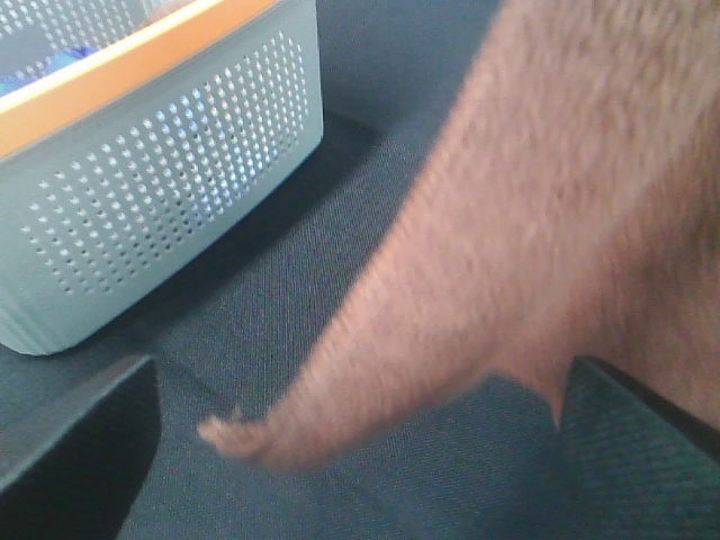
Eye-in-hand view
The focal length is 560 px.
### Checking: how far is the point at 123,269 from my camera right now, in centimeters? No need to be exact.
approximately 35cm

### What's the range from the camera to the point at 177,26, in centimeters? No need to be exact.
approximately 29cm

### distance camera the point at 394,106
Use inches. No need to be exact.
approximately 20in

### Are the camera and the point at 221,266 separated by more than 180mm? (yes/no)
yes

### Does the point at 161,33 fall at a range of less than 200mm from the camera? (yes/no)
no

